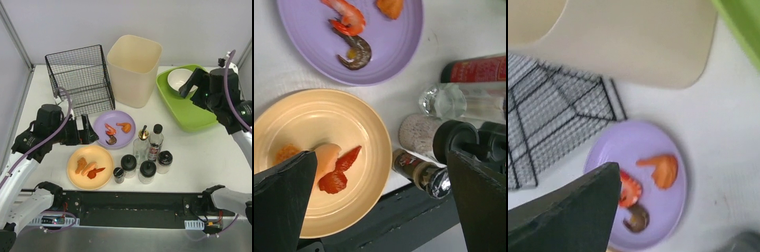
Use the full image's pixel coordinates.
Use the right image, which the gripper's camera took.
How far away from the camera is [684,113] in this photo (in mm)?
515

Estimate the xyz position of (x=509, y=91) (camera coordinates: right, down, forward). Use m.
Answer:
(-0.252, -0.072, 0.788)

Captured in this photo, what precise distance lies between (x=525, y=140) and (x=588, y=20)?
48.1cm

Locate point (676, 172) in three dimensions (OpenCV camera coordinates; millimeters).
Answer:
(64, 69, 502)

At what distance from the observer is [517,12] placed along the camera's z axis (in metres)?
0.46

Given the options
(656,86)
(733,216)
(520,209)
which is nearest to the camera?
(520,209)

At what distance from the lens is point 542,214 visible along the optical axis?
9.4cm

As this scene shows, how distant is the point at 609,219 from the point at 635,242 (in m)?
0.42

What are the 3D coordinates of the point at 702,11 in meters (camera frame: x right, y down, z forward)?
(0.093, -0.156, 0.452)

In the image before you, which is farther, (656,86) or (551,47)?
(656,86)

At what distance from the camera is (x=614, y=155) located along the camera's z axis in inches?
22.92

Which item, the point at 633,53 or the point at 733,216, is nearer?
the point at 633,53

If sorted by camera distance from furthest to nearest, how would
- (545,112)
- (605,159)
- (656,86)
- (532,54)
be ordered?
1. (545,112)
2. (605,159)
3. (656,86)
4. (532,54)

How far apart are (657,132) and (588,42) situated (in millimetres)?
229

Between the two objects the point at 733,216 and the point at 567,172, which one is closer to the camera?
the point at 733,216

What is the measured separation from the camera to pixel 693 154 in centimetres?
49.8

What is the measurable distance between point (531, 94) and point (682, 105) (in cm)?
35.1

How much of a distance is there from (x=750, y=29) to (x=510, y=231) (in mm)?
429

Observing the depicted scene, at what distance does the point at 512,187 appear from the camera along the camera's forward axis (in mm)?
745

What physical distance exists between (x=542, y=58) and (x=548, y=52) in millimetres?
26

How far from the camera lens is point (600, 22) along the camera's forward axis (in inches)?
12.38

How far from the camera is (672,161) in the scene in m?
0.50

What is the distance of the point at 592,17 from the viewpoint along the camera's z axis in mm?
305
